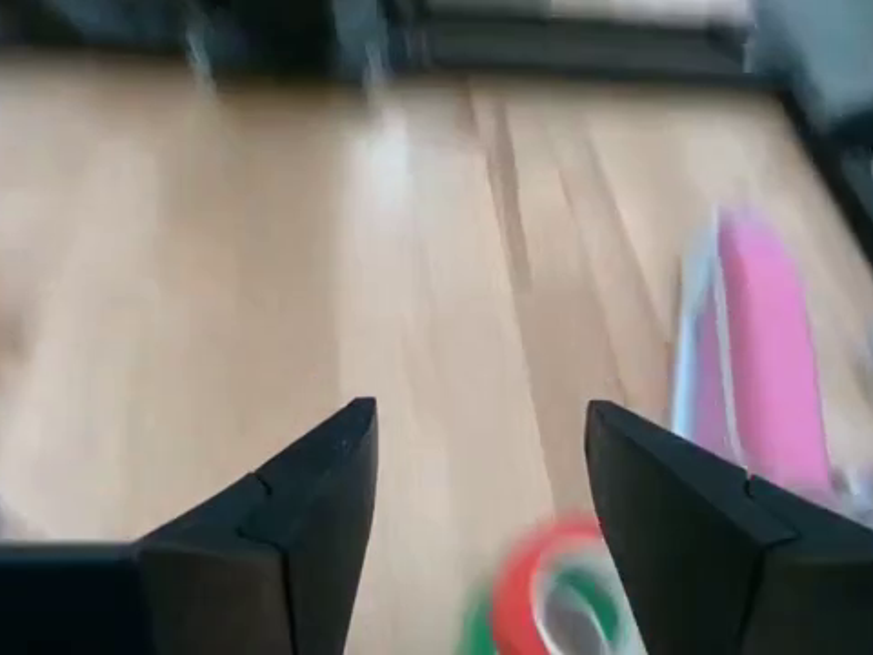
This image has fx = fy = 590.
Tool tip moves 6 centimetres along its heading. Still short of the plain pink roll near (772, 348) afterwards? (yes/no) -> Yes.
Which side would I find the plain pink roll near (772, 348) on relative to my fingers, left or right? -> Right.
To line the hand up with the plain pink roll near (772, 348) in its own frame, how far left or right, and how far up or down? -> Right 12.9 centimetres, down 3.8 centimetres.
